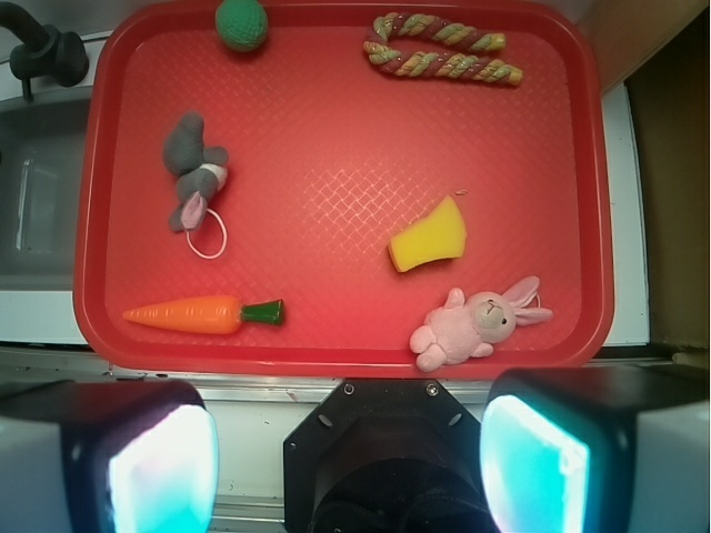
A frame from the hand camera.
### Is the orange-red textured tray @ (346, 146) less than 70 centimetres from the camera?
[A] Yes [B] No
[A]

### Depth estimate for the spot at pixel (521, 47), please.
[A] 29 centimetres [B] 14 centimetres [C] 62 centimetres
[A]

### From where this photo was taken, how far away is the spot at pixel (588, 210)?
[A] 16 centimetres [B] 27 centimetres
[B]

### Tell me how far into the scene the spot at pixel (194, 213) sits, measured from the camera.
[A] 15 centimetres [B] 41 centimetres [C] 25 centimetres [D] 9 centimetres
[C]

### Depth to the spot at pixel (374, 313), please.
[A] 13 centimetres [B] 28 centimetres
[B]

